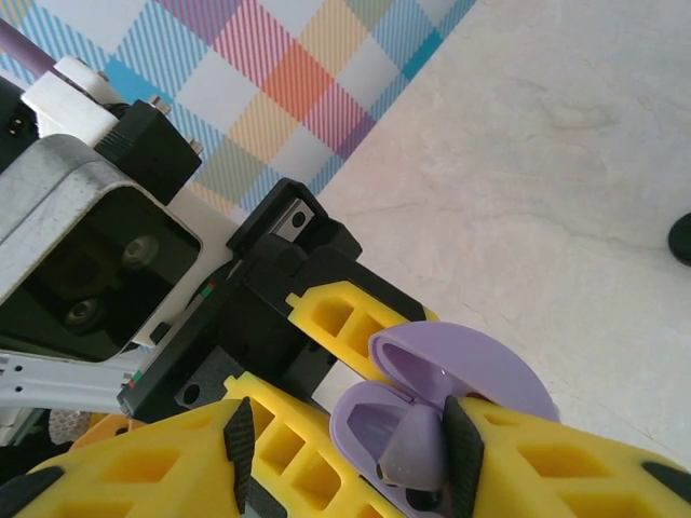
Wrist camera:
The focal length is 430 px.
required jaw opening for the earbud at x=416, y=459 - 0.5 inches
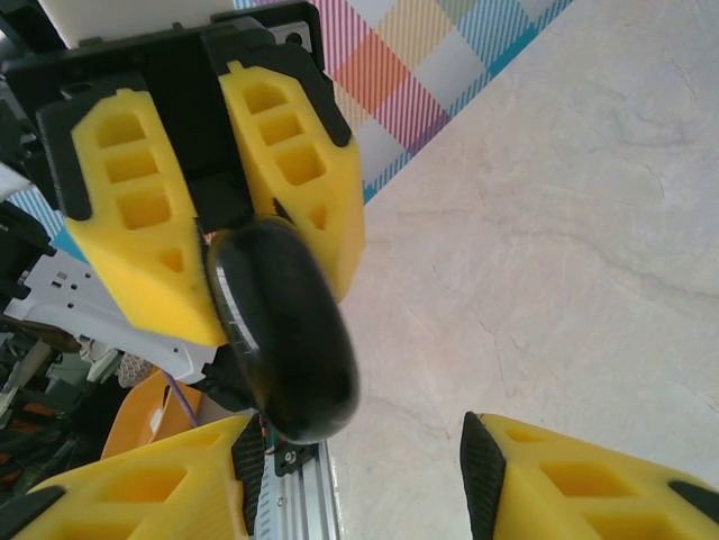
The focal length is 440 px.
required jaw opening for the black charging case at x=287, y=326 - 0.8 inches
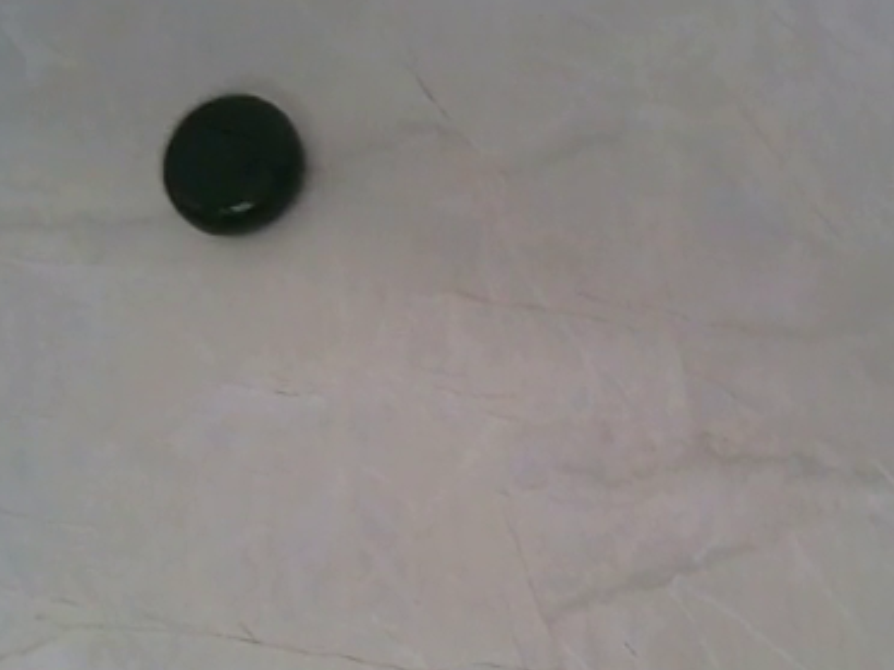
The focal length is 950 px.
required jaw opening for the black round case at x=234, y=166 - 1.9 inches
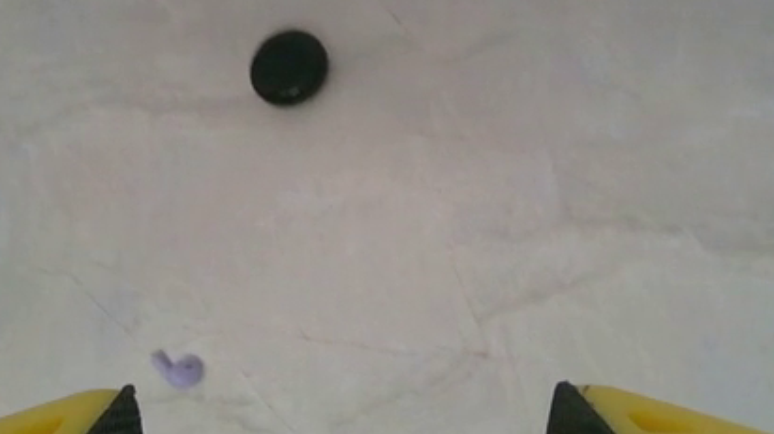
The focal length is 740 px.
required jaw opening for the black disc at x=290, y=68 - 1.9 inches
